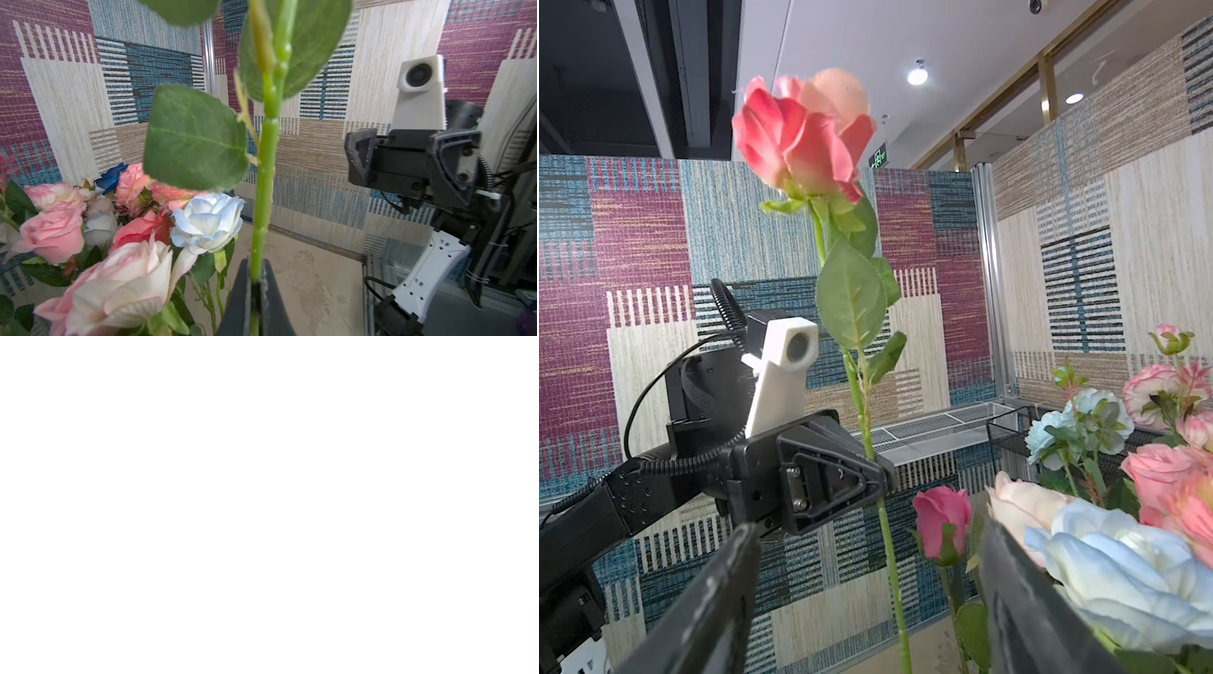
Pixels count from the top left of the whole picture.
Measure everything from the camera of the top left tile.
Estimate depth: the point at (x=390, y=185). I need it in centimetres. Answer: ~21.2 cm
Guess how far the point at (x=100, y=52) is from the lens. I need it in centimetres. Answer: ~49.1 cm
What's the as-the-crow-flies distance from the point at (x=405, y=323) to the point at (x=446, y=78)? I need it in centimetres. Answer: ~58.3 cm
